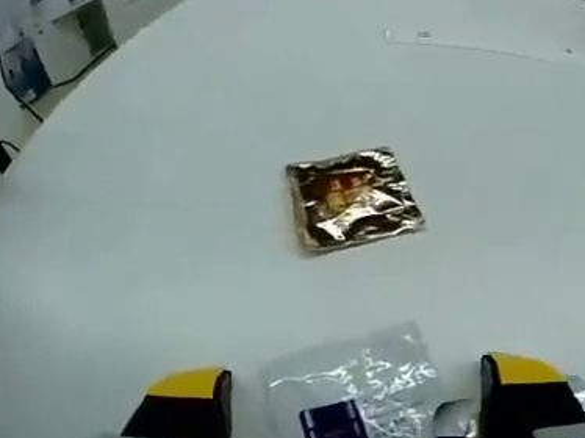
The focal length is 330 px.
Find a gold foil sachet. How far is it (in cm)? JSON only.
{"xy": [354, 199], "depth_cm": 17.5}
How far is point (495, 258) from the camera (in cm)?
14.8
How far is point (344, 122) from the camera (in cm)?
22.1
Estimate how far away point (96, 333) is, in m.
0.128
